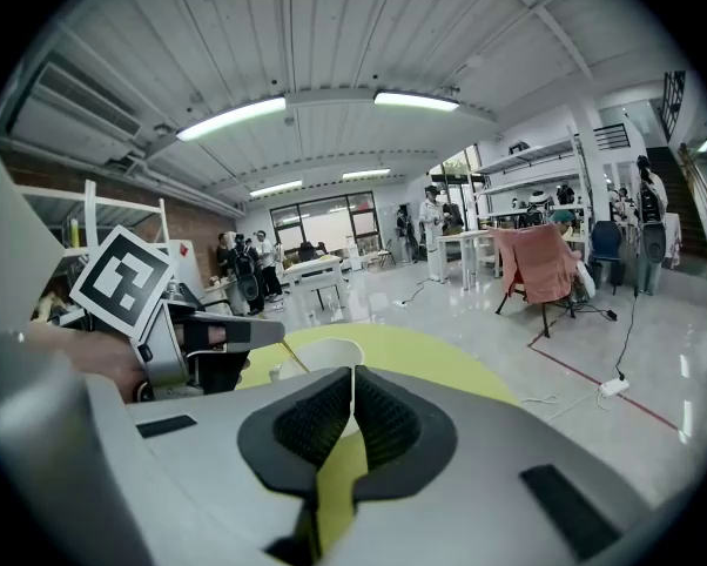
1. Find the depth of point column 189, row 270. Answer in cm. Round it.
I'd say 208 centimetres.
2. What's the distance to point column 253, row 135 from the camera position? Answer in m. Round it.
About 2.19 metres.
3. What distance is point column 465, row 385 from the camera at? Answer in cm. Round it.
It's about 22 centimetres away.
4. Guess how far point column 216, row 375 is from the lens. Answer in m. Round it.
The camera is 0.15 metres from point column 216, row 375.
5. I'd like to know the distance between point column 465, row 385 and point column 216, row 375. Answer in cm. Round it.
33 centimetres or so.
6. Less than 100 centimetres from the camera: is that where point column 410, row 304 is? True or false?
false
